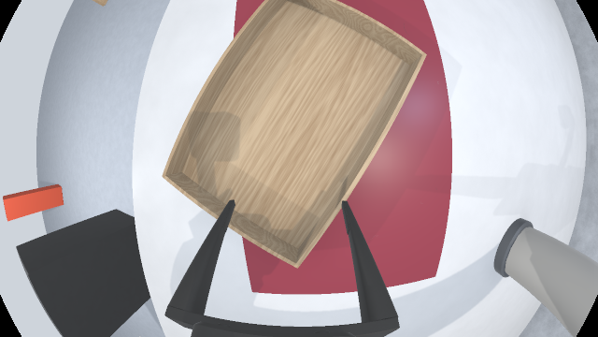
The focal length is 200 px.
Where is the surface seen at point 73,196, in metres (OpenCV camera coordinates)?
(-2.394, 0.292, 1.148)

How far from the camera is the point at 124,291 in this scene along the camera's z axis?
0.812 m

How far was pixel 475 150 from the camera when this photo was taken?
159mm

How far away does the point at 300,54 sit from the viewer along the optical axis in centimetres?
15.9

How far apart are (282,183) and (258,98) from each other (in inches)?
3.00

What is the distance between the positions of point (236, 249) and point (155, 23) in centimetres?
165.8

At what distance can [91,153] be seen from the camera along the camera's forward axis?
1066 millimetres

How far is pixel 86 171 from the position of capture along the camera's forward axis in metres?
1.090

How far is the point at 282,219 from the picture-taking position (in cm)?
17.5

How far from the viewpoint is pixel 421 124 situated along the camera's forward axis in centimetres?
16.1

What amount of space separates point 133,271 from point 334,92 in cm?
161.5

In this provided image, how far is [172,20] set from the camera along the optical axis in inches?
6.47

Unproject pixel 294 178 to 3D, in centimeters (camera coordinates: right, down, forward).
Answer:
(-0.4, 0.8, 17.1)

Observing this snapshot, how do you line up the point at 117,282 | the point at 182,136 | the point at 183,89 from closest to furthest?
1. the point at 182,136
2. the point at 183,89
3. the point at 117,282

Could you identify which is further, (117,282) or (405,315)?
(117,282)

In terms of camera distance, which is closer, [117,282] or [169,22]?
[169,22]

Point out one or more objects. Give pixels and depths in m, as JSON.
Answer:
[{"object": "tray", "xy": [292, 121], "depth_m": 0.166}]
